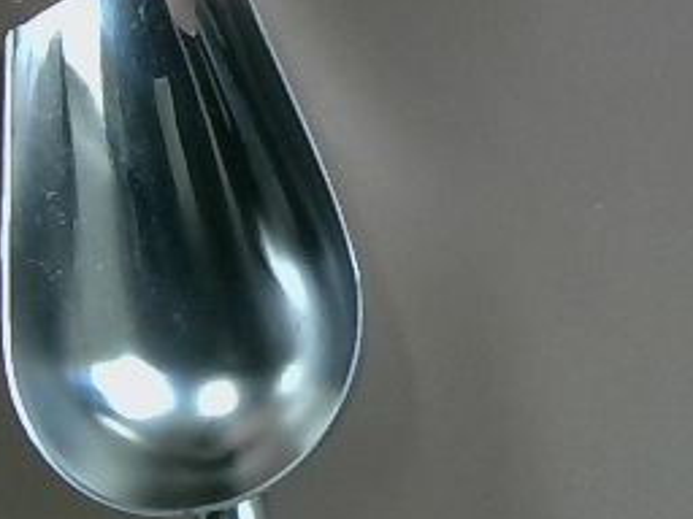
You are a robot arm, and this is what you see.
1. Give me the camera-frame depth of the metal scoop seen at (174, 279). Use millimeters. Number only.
343
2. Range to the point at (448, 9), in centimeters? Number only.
34.1
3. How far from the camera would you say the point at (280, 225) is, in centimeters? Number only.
33.1
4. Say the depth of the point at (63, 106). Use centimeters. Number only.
34.8
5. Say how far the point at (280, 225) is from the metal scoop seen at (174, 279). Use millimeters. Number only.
34
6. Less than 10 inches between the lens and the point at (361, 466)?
No.
